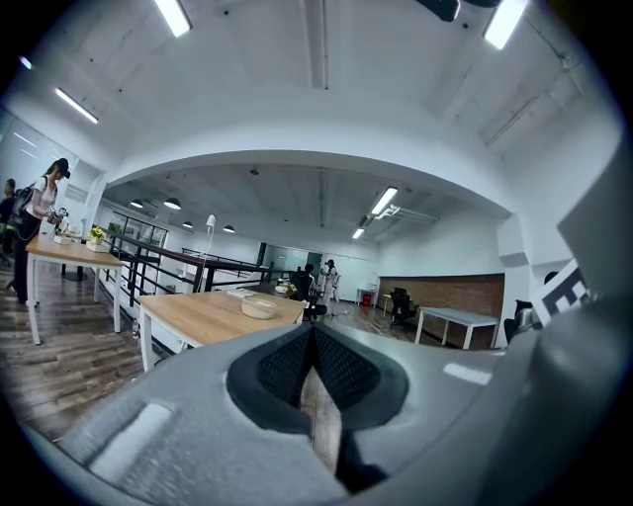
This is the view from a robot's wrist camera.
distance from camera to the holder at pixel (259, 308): 32 in
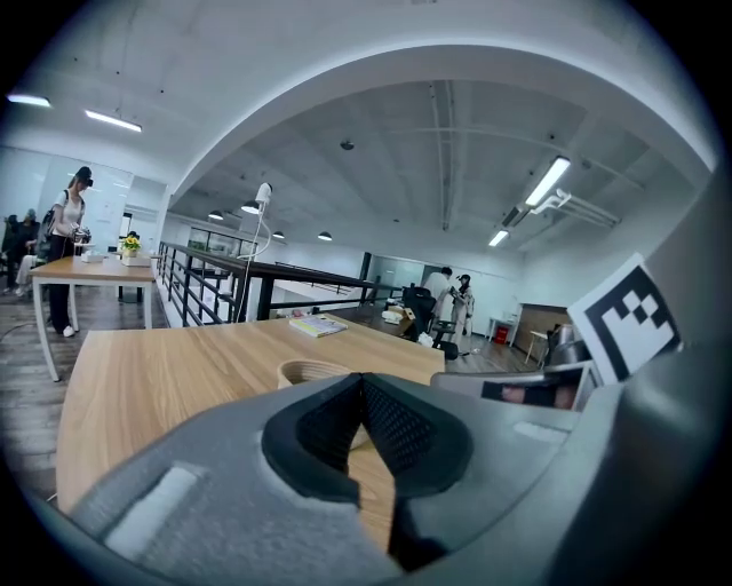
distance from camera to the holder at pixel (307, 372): 14 in
